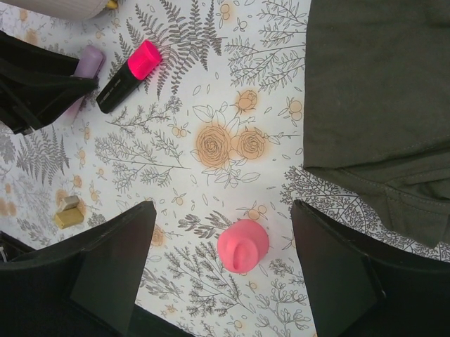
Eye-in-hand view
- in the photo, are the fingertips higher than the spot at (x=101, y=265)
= yes
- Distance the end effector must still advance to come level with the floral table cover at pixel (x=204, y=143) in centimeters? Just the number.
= 11.9
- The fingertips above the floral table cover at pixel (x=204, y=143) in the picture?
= no
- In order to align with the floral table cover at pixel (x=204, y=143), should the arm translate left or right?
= left
